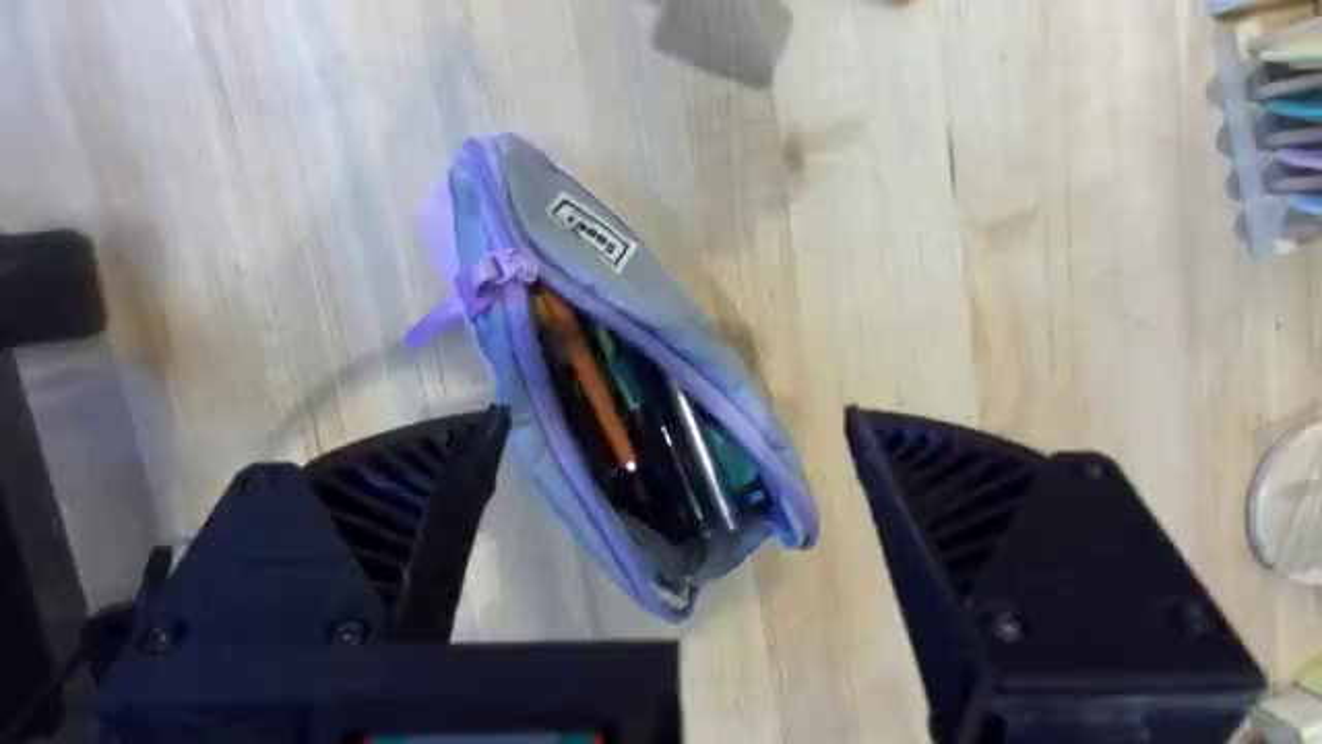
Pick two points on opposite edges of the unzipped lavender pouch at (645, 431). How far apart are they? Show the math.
Real span ≈ 19.7 cm
Endpoints: (453, 208), (749, 553)
Span in the image = √((749 − 453)² + (553 − 208)²) = 455 px
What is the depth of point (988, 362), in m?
0.41
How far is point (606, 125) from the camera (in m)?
0.36
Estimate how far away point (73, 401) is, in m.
0.34
